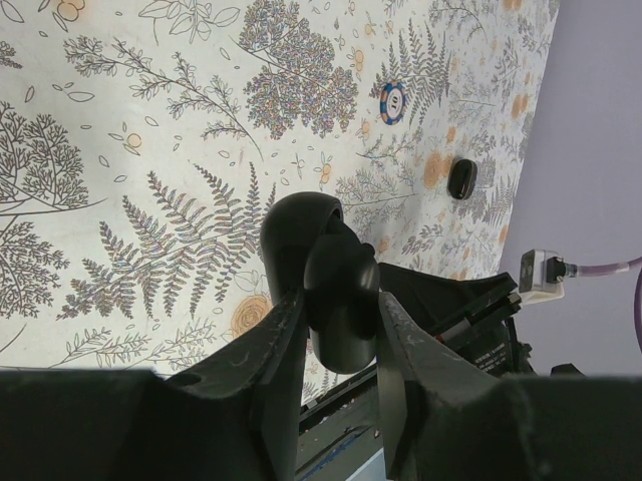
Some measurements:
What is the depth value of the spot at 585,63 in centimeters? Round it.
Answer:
72
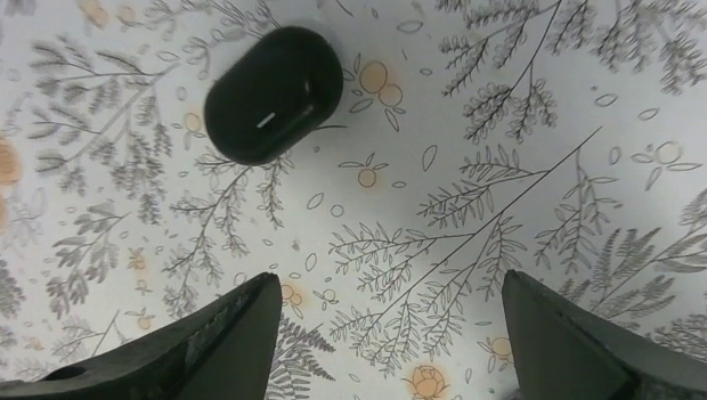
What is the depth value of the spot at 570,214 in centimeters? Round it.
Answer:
19
